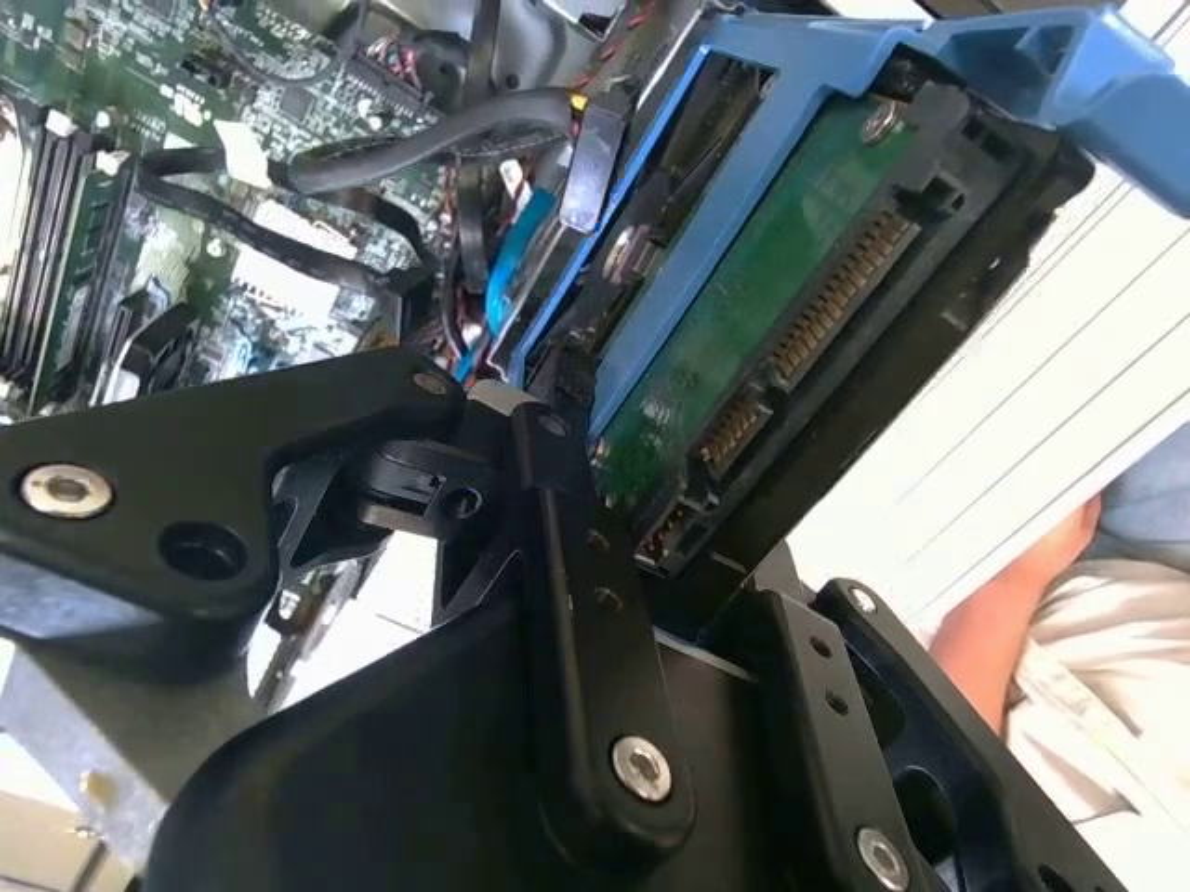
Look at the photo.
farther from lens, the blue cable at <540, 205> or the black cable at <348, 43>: the black cable
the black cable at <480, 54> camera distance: 0.220m
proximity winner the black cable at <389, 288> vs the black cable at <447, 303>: the black cable at <389, 288>
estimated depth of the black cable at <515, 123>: 0.134m
